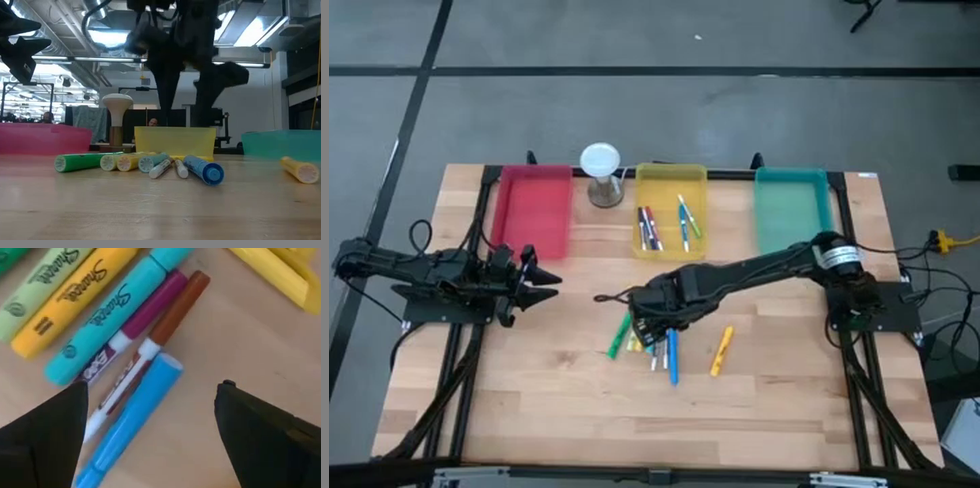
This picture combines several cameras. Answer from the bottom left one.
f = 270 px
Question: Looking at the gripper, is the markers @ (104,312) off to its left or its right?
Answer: left

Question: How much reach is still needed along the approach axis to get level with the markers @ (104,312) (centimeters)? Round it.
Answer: 6

